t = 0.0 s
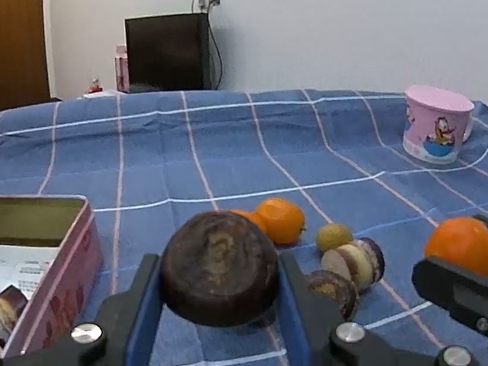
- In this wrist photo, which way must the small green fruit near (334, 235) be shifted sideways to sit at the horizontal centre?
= left
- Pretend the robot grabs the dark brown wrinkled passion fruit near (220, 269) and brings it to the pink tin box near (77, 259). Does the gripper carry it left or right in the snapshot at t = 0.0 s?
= left
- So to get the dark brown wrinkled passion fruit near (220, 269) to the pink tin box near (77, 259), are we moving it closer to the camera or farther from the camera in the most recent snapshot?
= farther
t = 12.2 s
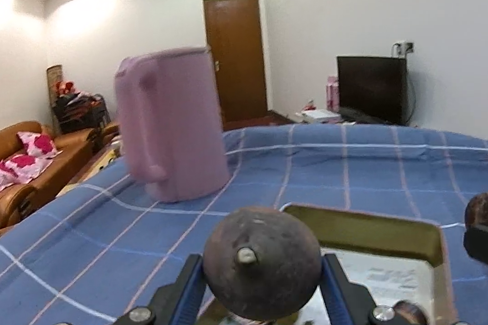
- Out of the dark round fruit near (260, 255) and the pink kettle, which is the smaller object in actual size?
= dark round fruit
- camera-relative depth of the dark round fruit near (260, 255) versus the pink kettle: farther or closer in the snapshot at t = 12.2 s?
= closer
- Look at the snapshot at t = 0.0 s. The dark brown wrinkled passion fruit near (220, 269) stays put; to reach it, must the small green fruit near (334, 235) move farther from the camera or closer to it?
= closer
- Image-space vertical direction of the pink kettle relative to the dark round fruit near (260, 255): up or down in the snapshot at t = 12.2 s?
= up
